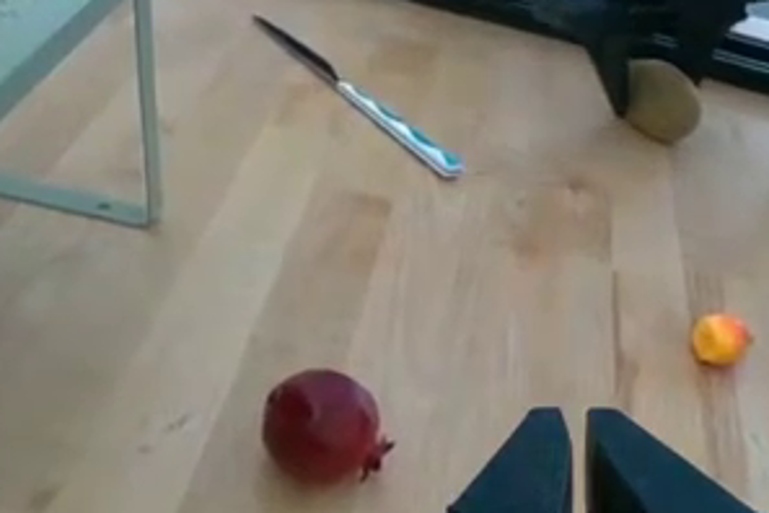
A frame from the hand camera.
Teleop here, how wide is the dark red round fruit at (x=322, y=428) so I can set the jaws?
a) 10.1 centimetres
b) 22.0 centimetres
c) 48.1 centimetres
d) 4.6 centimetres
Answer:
d
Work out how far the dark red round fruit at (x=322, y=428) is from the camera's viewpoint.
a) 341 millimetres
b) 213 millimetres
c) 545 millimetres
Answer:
a
